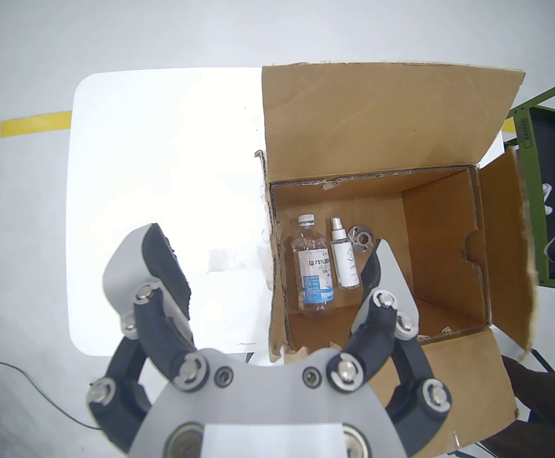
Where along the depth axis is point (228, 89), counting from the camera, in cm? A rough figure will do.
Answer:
43 cm.
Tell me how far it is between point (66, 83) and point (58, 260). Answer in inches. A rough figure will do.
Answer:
Just about 37 in.
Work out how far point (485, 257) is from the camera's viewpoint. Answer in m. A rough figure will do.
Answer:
It's 0.28 m away.
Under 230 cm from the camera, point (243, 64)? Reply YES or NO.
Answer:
YES
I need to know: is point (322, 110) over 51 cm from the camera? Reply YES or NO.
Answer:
NO
